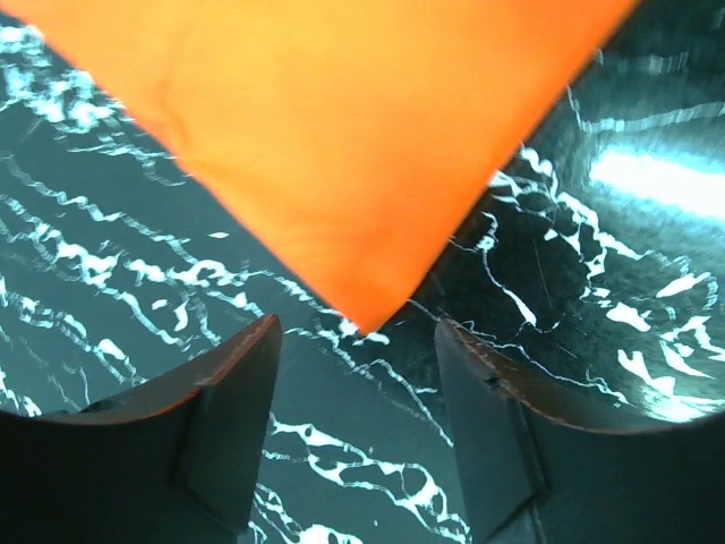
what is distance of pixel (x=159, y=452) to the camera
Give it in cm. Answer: 6.5
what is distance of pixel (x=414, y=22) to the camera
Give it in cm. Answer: 17.0
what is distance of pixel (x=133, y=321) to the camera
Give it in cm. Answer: 29.3
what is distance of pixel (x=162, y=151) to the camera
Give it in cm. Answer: 26.7
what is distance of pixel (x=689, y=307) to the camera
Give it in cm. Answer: 16.1
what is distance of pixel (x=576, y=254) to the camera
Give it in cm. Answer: 17.5
